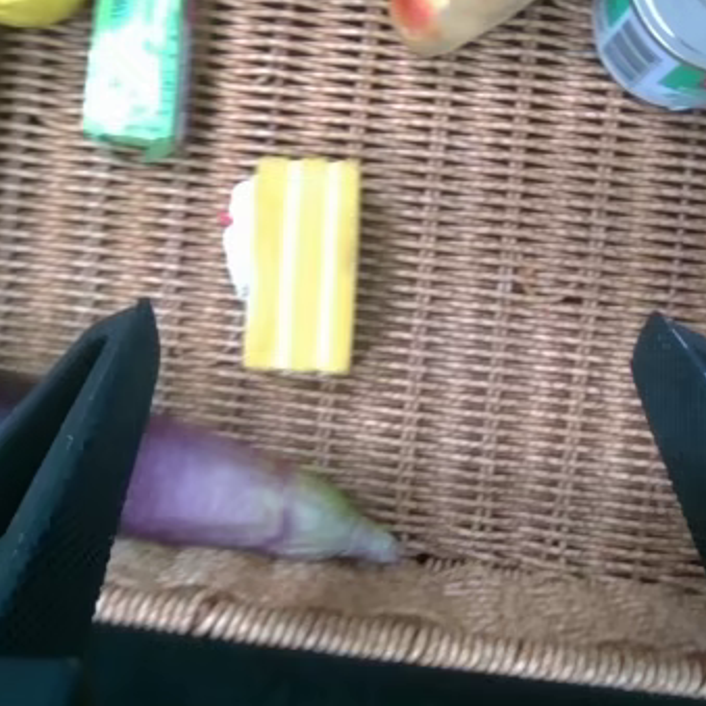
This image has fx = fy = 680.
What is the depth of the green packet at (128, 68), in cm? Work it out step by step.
True span ≈ 3.1 cm
Endpoints: (88, 66), (186, 73)
Apparent span = √((186 - 88)² + (73 - 66)²) = 98 px
Distance from the camera = focal length · true span / apparent span = 680 · 3.1 / 98 = 21.5 cm
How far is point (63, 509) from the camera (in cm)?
8.6
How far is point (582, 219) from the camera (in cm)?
23.2
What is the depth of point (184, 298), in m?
0.23
